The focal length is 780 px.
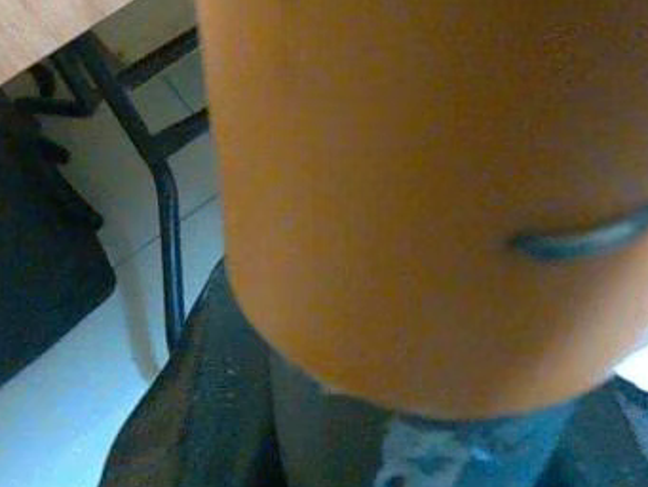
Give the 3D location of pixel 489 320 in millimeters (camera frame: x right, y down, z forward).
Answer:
(12, 5, 55)

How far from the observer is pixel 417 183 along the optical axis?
49mm

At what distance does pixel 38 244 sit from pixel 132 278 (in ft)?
0.379

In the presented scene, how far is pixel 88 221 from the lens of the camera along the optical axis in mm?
844

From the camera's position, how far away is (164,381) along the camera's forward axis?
7.1 centimetres

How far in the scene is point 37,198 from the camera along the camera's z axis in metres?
0.783

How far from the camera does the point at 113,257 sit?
2.889 ft

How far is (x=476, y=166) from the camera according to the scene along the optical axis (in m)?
0.047

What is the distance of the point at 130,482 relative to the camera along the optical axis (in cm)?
6.4

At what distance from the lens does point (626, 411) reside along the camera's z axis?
0.069 m

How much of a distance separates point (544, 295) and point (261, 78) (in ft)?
0.079

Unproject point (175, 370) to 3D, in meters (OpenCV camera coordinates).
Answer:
(-0.014, 0.012, 0.071)

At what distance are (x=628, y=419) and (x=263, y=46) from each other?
4.6 centimetres

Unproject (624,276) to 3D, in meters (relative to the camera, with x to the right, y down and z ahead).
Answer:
(0.021, 0.002, 0.054)

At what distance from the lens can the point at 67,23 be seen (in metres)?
0.155

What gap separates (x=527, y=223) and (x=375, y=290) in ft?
0.038

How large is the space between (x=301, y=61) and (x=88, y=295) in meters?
0.854

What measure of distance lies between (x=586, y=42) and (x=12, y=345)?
0.877 m
